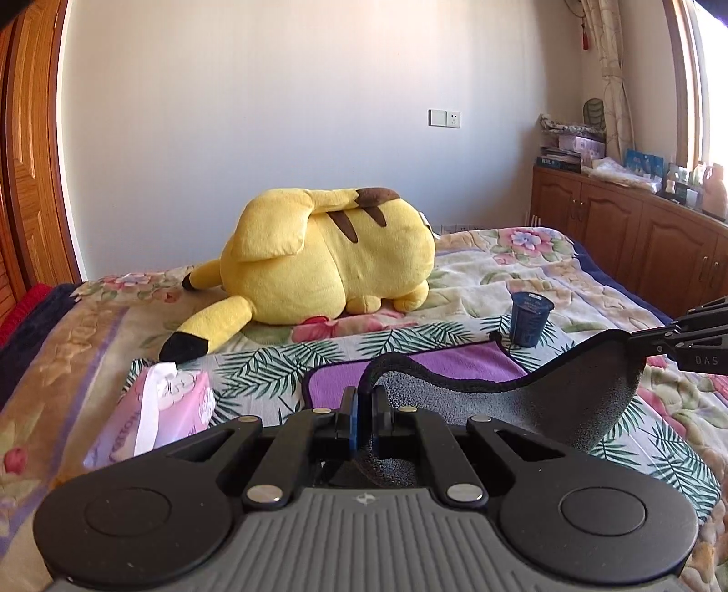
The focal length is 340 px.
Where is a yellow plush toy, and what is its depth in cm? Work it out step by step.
Location: (304, 253)
Opposite edges: (272, 189), (301, 322)
Apparent size = sqrt((301 - 272)**2 + (322 - 189)**2) = 136 px
True size ~ 22.4 cm
Depth = focal length * true size / apparent size = 340 * 22.4 / 136 = 56.0 cm
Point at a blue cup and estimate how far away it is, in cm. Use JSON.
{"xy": [532, 309], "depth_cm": 44.0}
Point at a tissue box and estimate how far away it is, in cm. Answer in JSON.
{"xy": [590, 149], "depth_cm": 130.3}
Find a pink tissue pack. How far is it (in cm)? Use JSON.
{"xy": [168, 403], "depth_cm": 27.7}
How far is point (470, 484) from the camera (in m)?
0.061
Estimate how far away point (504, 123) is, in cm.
147.1
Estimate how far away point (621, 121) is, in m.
1.136
